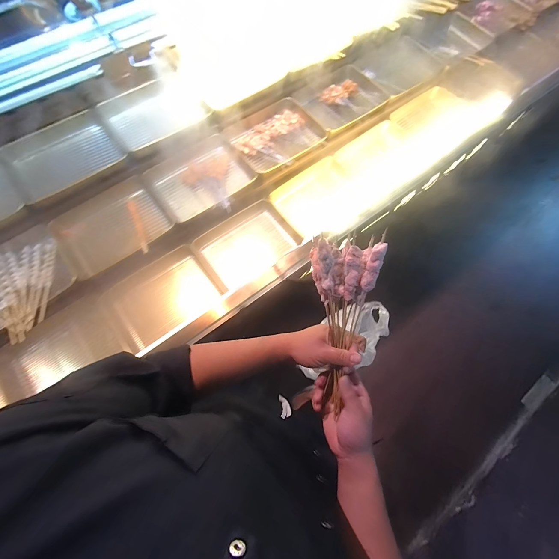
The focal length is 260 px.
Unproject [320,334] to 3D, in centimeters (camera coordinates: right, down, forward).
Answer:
(6.6, 8.9, 41.8)

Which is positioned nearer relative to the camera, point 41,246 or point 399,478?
point 41,246

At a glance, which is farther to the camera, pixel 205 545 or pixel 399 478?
pixel 399 478

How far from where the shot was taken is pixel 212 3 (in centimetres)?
130.7

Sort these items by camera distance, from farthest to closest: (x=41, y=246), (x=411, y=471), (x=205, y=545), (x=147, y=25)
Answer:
(x=411, y=471) → (x=147, y=25) → (x=41, y=246) → (x=205, y=545)

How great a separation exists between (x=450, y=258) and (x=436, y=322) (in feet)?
1.425

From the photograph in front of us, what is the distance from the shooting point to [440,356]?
5.206ft

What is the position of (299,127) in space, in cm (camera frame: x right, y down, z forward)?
(8.5, -64.0, 108.2)

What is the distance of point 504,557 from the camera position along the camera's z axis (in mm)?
1064

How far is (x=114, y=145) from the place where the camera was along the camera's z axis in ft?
3.458

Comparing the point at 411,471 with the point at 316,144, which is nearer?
the point at 316,144

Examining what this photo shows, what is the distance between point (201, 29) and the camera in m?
1.283

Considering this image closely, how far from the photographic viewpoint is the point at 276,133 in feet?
3.523

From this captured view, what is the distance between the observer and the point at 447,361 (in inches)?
61.75

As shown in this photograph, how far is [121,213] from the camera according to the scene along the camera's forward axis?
93.5 cm

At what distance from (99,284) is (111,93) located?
0.710m

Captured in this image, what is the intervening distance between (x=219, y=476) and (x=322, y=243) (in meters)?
0.279

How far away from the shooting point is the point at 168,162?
971 mm

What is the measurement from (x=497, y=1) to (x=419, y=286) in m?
1.613

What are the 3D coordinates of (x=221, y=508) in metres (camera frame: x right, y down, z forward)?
(-0.044, 0.177, 0.199)

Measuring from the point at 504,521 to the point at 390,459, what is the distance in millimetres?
507

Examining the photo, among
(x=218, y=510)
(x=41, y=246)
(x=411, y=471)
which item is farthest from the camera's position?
(x=411, y=471)

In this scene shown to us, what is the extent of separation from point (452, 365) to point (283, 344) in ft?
5.217
